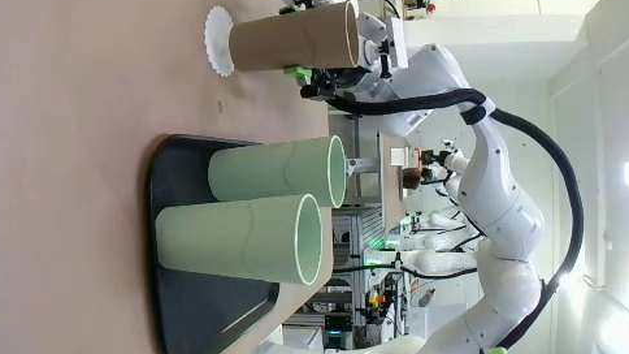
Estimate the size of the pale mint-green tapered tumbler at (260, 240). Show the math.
Actual span ≈ 16.9 cm
Edges: (156, 240), (321, 240)
Span in pixels = 321 − 156 = 165 px
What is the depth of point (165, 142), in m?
0.46
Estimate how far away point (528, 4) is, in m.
3.93
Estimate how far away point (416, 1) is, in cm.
425.6
